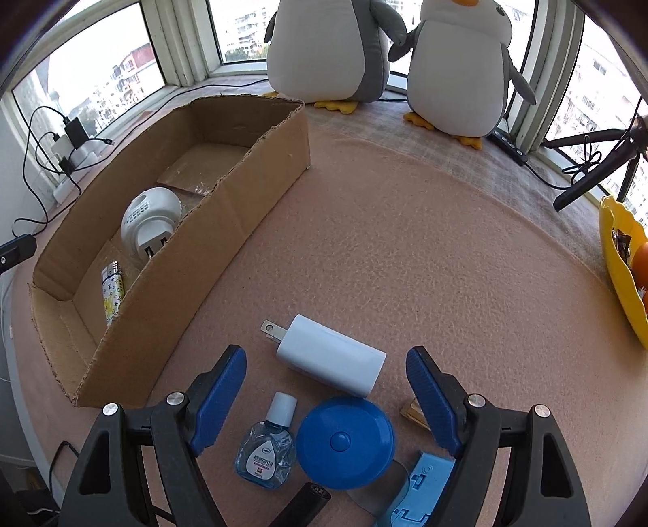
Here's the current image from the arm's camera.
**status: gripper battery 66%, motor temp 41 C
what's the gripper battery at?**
The gripper battery is at 66%.

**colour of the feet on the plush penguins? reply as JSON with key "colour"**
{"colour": "yellow"}

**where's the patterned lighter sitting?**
It's inside the open cardboard box.

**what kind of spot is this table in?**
It's indoors, right by a row of windows with buildings outside.

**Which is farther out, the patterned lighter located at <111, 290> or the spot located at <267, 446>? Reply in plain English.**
The patterned lighter, by depth.

